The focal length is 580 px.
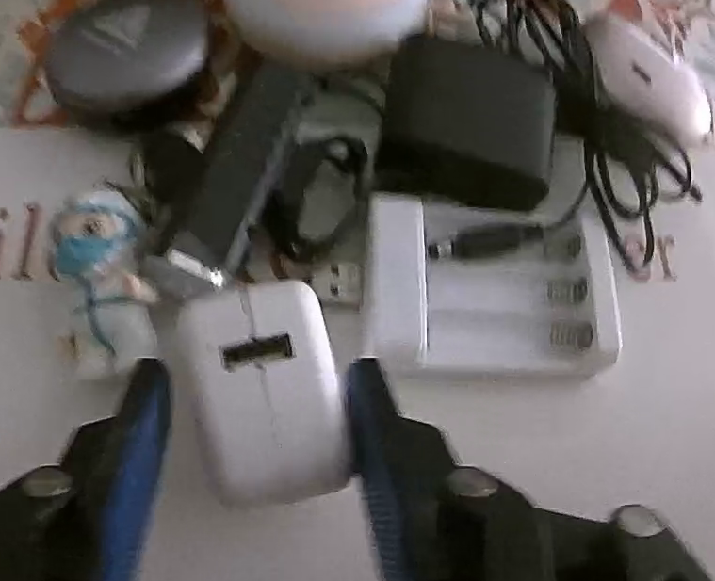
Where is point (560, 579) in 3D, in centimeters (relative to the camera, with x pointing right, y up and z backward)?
(3.1, -4.2, -7.4)

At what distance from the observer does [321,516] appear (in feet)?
0.470

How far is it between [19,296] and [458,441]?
0.132 meters

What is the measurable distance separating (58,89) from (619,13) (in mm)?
246

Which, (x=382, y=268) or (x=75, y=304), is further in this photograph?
(x=382, y=268)

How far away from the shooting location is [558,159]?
0.579 feet

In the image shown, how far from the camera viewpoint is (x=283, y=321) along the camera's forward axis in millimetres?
114

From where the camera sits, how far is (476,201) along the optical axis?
0.558 feet

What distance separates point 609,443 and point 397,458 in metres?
0.102

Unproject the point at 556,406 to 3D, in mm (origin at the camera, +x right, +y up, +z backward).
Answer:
(60, -35, -164)

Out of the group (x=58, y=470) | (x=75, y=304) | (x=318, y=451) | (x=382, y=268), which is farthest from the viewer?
(x=382, y=268)

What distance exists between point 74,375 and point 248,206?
0.220 ft

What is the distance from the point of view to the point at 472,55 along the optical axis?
0.548 feet

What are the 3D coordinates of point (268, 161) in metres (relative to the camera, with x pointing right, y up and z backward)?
(-0.023, 0.034, -0.147)

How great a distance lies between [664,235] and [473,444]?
0.351 feet

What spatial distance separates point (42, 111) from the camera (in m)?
0.171

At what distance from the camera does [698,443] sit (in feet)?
0.546

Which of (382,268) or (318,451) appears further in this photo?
(382,268)

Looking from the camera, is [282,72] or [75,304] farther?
[282,72]

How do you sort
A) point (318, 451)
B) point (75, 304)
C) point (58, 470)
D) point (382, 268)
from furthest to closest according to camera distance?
point (382, 268), point (75, 304), point (318, 451), point (58, 470)

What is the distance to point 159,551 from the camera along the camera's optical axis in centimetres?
13.3

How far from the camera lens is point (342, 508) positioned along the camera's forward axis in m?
0.145
